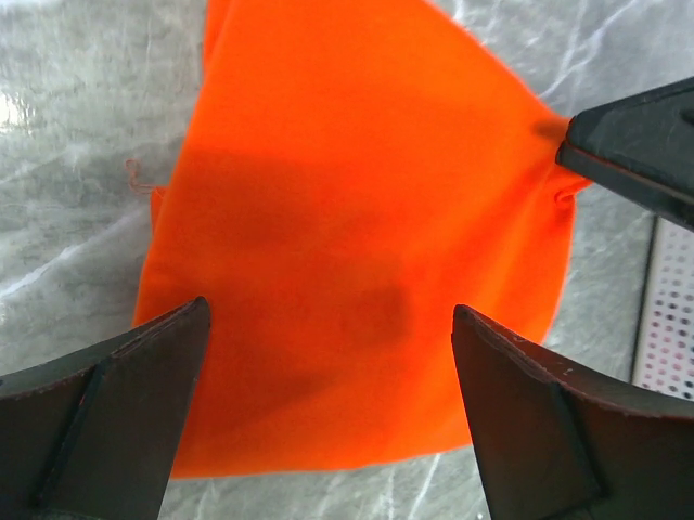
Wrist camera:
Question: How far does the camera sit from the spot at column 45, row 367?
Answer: 8.7 centimetres

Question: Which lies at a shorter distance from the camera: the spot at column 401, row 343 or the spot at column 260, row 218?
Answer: the spot at column 260, row 218

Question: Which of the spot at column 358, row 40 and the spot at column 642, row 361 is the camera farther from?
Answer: the spot at column 642, row 361

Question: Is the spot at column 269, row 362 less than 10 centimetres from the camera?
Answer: no

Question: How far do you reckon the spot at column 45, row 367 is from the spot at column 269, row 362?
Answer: 9.1 centimetres

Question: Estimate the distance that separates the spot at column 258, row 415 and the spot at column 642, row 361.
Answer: 42.0 centimetres

